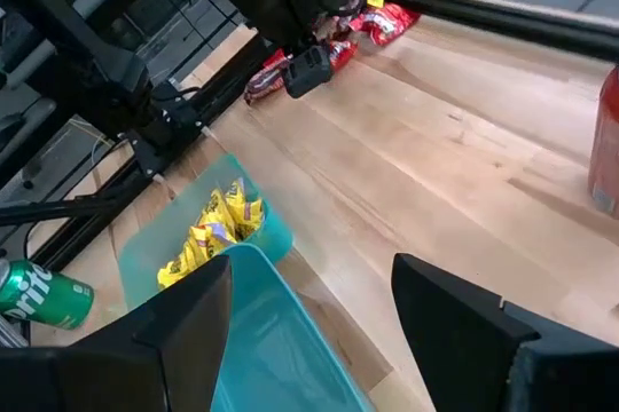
does the red can at (x=614, y=171) fall within 19 cm of gripper tips
A. No
B. Yes
A. No
